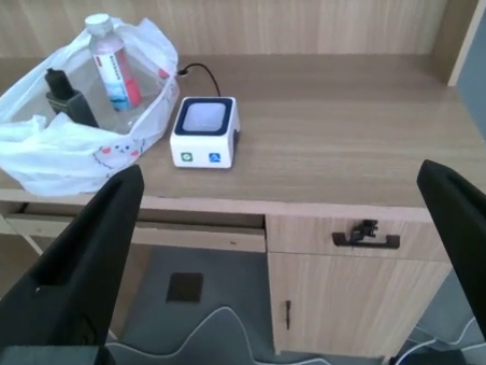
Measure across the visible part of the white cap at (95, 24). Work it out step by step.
Physical size ≈ 4.0 cm
Endpoints: (86, 28), (111, 20)
Size in pixels = √((111 - 86)² + (28 - 20)²) = 26 px
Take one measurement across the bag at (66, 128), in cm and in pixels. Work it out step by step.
Physical size ≈ 34.4 cm
Endpoints: (12, 177), (168, 40)
Size in pixels = √((168 - 12)² + (177 - 40)²) = 208 px
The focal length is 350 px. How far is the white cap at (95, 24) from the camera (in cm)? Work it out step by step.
Depth = focal length · physical size / size in pixels = 350 · 4.0 / 26 = 53.8 cm
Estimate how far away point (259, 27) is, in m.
0.79
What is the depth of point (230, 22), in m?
0.79
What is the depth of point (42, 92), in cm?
56.6
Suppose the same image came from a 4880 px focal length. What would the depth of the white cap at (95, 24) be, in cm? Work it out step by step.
Depth = focal length · physical size / size in pixels = 4880 · 4.0 / 26 = 750.8 cm
